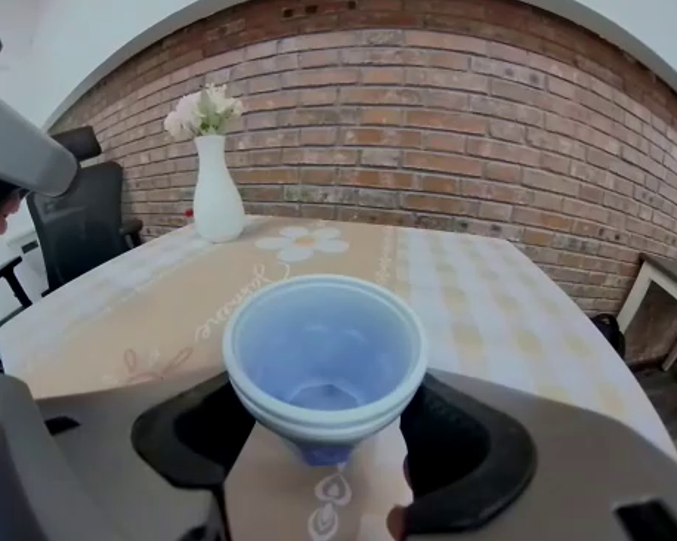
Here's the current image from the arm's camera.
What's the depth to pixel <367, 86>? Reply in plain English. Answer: About 20.0 inches from the camera.
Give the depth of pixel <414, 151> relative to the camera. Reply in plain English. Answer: The depth is 22.4 inches.
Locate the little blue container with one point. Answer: <321, 358>
